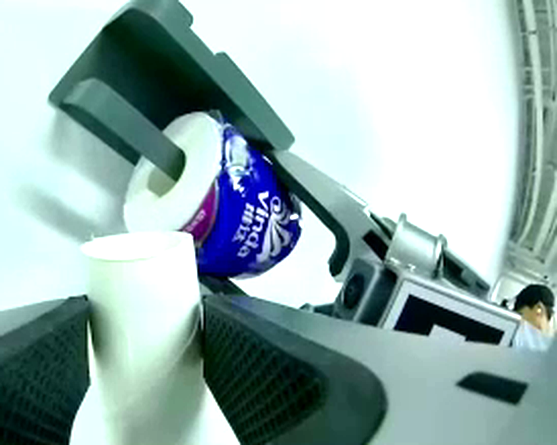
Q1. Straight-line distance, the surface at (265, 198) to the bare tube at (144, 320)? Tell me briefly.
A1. Around 13.0 centimeters, point to point.

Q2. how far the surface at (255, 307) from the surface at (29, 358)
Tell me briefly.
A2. It comes to 6.2 centimeters.

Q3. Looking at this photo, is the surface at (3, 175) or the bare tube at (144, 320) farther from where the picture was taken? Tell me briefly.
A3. It would be the surface at (3, 175).

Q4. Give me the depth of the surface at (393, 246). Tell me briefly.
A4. The surface at (393, 246) sits about 18.3 centimeters away.

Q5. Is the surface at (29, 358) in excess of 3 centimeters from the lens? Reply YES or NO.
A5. YES.

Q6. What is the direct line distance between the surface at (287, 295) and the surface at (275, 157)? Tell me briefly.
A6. Straight line: 32.6 centimeters.

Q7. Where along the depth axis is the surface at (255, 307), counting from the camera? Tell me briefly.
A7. That's 9.4 centimeters.

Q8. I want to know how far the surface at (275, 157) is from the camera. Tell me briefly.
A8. Looks like 22.3 centimeters.

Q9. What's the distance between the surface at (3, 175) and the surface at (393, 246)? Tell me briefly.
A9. 27.9 centimeters or so.

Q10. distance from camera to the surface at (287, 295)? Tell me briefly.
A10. I'd say 50.8 centimeters.

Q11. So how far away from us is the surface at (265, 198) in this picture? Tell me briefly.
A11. The depth is 20.7 centimeters.

